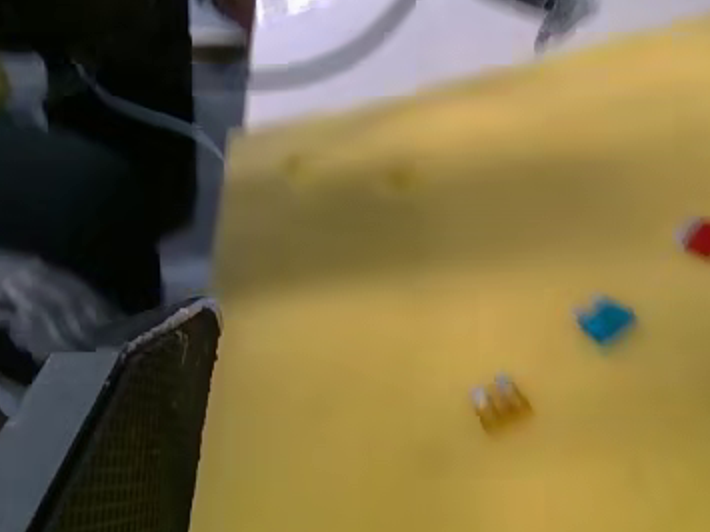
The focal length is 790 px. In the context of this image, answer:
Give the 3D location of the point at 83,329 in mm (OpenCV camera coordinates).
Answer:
(-230, 54, 685)

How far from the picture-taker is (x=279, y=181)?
415 mm

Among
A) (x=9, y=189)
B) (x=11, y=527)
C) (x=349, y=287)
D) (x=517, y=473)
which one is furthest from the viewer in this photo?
(x=9, y=189)

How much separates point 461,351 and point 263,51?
301 millimetres

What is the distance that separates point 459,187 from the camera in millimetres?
373

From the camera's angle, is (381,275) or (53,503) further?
(381,275)

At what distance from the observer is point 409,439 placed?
0.28 meters

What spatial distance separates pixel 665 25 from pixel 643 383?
241 mm

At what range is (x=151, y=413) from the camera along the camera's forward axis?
8.2cm

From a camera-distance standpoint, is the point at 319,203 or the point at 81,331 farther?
the point at 81,331

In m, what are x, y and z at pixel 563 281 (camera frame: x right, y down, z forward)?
(0.085, 0.007, 0.317)

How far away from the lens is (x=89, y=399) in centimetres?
7.2

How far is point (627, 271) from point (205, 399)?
0.25m

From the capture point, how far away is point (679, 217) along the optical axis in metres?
0.32

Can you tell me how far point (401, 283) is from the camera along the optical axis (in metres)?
0.34

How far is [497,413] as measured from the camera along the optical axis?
28.2 cm

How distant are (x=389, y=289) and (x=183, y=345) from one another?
24.8 centimetres

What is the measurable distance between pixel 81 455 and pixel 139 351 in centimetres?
1.5

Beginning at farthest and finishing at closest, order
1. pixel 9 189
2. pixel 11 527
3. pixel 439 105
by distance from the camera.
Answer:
pixel 9 189 → pixel 439 105 → pixel 11 527

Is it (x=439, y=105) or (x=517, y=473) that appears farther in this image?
(x=439, y=105)

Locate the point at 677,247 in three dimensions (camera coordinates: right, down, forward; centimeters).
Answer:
(13.2, -0.7, 31.3)

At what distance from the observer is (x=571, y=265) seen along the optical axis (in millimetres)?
321

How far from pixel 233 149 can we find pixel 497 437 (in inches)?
9.58
